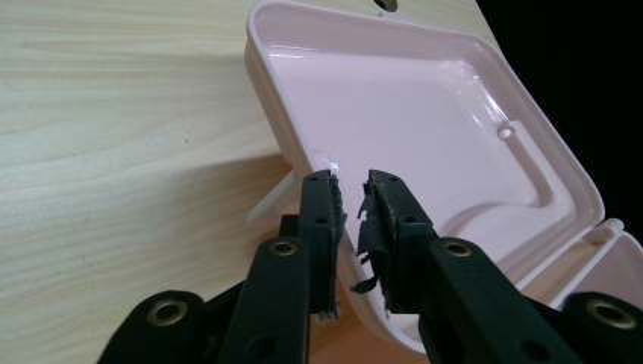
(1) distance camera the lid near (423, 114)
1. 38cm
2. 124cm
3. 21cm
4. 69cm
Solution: 3.
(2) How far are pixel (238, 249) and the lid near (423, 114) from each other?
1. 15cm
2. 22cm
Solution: 1.
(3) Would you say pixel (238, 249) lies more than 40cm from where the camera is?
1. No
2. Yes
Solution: 1.
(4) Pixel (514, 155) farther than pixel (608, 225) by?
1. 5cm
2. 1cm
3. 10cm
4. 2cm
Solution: 1.
